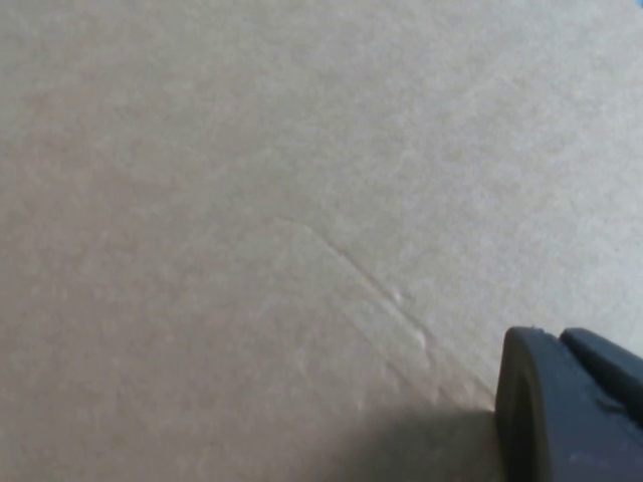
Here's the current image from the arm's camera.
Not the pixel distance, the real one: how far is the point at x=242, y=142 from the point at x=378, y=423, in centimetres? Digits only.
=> 7.4
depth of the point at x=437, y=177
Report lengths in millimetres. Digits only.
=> 149
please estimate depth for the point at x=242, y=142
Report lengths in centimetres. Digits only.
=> 15.0
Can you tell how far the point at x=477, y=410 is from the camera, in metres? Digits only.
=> 0.119
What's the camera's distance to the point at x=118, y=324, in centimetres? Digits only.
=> 12.4
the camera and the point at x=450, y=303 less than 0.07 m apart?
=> no
